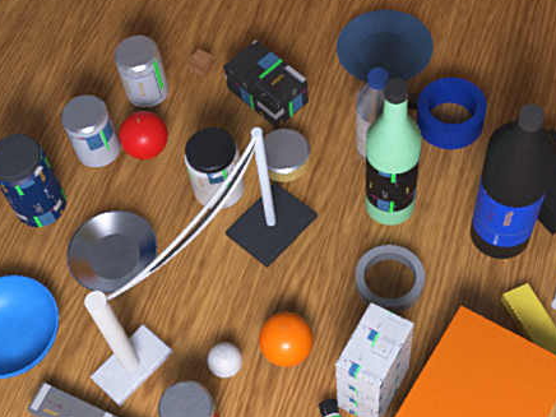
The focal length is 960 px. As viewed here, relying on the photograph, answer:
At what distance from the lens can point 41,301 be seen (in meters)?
1.441

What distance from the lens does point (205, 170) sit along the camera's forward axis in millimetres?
1420

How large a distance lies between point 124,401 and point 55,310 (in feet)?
0.562

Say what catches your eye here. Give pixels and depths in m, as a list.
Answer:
- block (534, 321): 1.371 m
- can (142, 70): 1.540 m
- plate (385, 45): 1.653 m
- jar (27, 180): 1.412 m

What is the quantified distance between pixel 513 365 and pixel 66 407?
0.609 meters

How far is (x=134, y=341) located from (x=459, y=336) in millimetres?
466

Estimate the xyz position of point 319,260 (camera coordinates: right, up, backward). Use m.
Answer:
(0.063, -0.079, -1.464)

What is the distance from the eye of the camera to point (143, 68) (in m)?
1.537

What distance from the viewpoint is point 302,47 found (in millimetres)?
1669

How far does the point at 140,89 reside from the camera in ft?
5.188

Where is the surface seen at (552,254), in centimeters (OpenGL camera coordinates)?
(40.5, -6.8, -144.3)

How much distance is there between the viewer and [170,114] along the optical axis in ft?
5.316

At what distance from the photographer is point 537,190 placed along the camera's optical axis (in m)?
1.281

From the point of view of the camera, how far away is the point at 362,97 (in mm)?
1424
